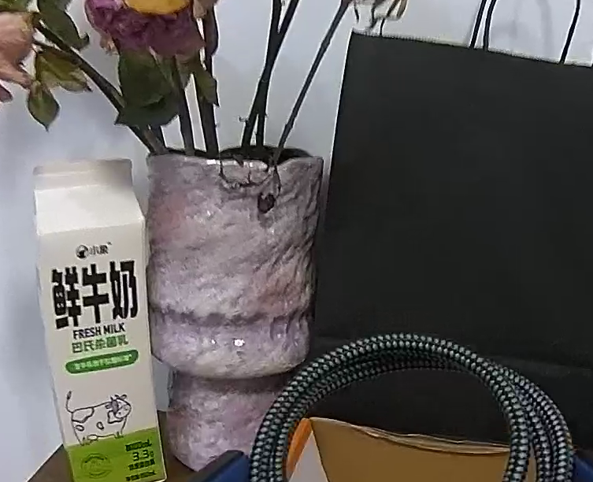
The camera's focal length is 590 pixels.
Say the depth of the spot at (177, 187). The camera depth at the spot at (177, 187) is 0.372 meters.
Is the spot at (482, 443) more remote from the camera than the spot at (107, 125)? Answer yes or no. no
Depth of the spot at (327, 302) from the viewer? Relative to the camera, the spot at (327, 302) sits at a depth of 0.383 meters.
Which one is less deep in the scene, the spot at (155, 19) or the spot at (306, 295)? Out of the spot at (155, 19) and the spot at (306, 295), closest to the camera is the spot at (155, 19).
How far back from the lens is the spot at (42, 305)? The spot at (42, 305) appears at a camera distance of 0.354 meters.
